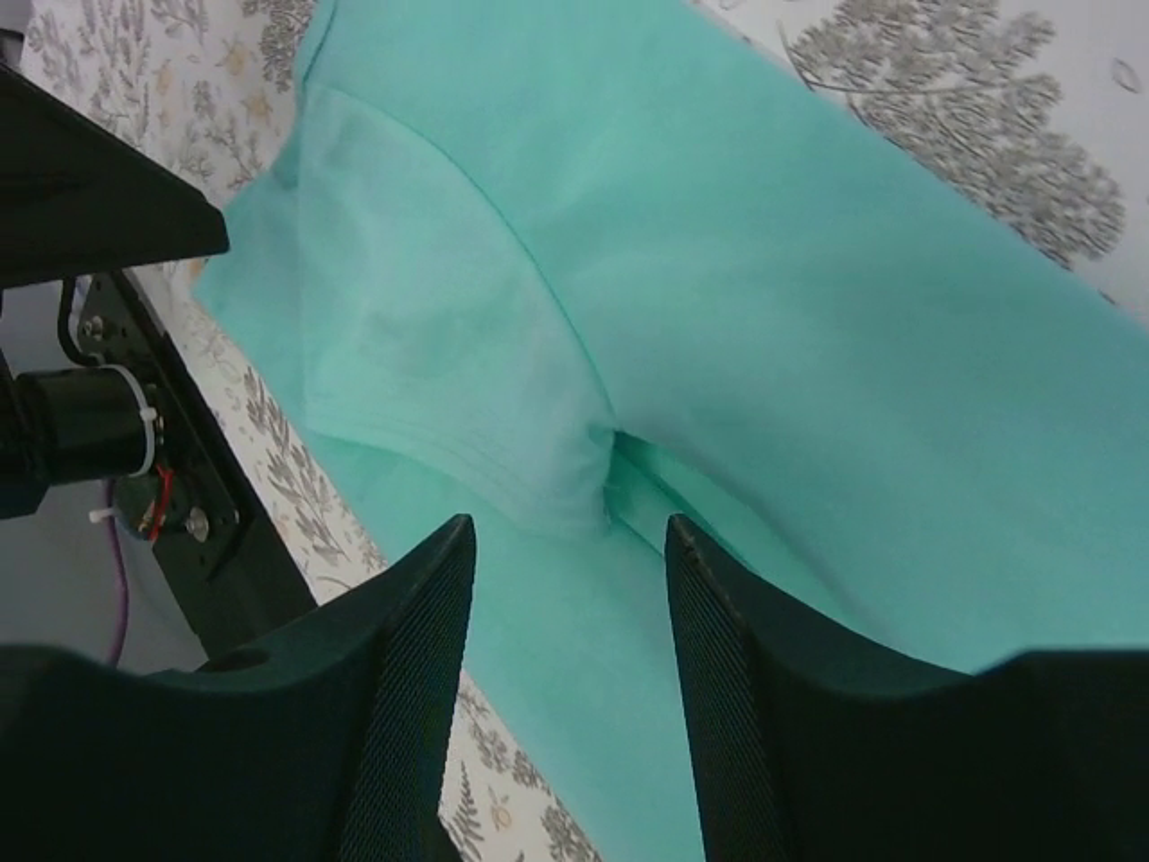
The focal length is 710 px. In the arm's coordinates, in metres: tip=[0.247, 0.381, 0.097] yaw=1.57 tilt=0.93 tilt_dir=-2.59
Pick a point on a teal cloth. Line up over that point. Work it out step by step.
Teal cloth: pixel (548, 232)
Going straight down, the gripper lands at: (716, 479)
Offset right in the picture ≈ -0.063 m
Offset up in the picture ≈ 0.078 m
Picture right, in the arm's axes = (cos(yaw), sin(yaw)) = (cos(1.57), sin(1.57)) = (0.001, 1.000)
Picture up, in the arm's axes = (-sin(yaw), cos(yaw)) = (-1.000, 0.001)
Move = offset right × picture right + offset up × picture up = -0.063 × (0.001, 1.000) + 0.078 × (-1.000, 0.001) = (-0.078, -0.063) m
New position = tip + move = (0.247, 0.381) + (-0.078, -0.063) = (0.169, 0.318) m
Length of the move = √((-0.078)² + (-0.063)²) = 0.100 m
Lined up before moving (within 0.02 m)? 0.100 ≥ 0.02, so no
